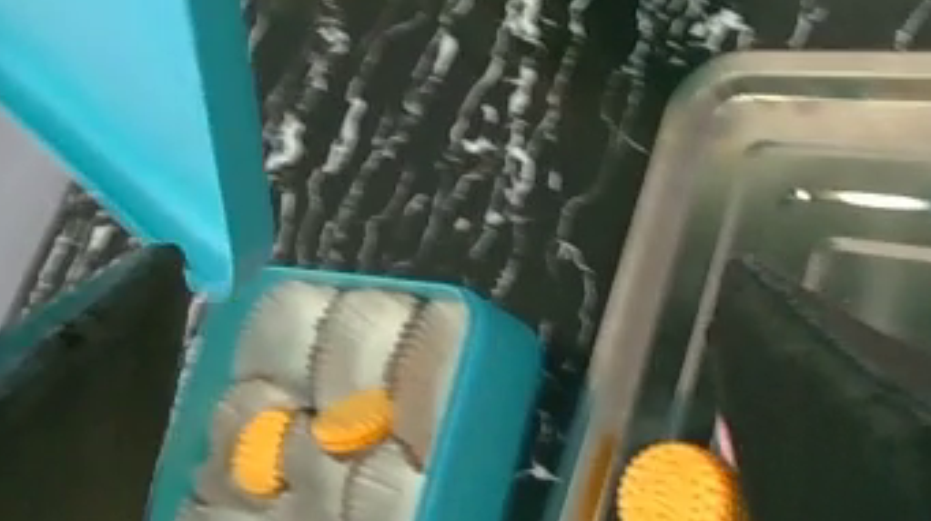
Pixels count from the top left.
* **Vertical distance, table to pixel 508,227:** 0 centimeters
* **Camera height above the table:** 43 centimeters
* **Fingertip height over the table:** 32 centimeters
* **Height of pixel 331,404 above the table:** 2 centimeters
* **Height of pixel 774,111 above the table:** 0 centimeters
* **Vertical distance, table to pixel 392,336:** 3 centimeters
